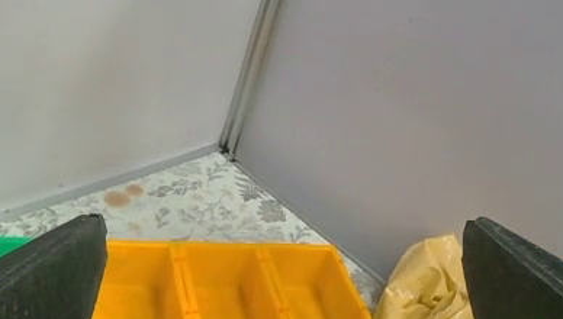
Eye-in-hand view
By how much does the camera's distance to the point at (321, 148) exceed its distance to the point at (89, 308)? around 97.5 centimetres
Give me the depth of the point at (259, 137). around 120.4 centimetres
Is the separation between the point at (7, 108) and the camera under 48 centimetres? True or false? false
Depth check: is the point at (481, 106) in front of the point at (216, 167) from the camera's point of view? True or false? true
How much distance lies between the point at (7, 108) and the point at (89, 308), point to point? around 75.6 centimetres
